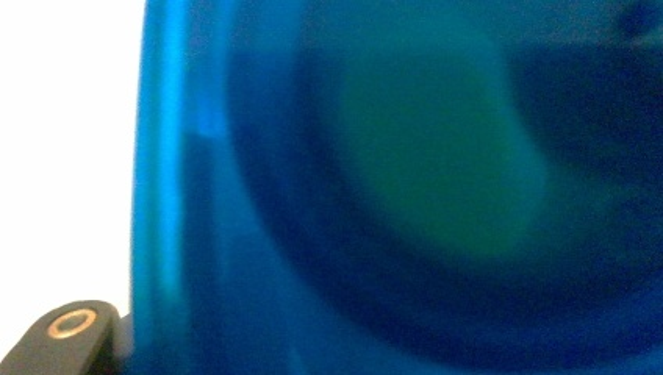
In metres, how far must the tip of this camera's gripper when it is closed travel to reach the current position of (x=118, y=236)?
0.138

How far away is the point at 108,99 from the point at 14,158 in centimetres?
5.9

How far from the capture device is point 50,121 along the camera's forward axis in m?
0.183

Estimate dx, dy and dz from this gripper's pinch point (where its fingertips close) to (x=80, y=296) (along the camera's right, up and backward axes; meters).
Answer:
(-0.140, -0.049, -0.061)

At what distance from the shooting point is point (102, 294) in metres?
0.174

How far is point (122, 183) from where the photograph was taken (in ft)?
0.589

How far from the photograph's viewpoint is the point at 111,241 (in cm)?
17.7

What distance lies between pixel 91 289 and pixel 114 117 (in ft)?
0.300

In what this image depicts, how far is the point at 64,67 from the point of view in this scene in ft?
0.608

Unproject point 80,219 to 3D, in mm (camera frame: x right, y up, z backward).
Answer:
(-133, -17, -178)

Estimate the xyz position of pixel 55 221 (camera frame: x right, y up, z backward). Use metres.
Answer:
(-0.146, -0.018, -0.178)

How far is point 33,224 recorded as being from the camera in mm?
178

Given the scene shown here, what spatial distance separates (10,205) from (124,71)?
0.093 metres

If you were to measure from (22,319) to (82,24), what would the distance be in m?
0.161

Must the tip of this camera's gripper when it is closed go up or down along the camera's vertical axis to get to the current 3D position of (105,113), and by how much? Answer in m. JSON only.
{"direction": "up", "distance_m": 0.048}

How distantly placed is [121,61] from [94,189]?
0.072 meters

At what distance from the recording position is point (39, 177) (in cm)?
18.0

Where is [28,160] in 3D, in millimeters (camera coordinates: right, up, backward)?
(-163, 15, -181)

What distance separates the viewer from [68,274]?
0.176 m

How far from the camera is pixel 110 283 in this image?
175 millimetres

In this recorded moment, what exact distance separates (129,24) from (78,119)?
59 millimetres
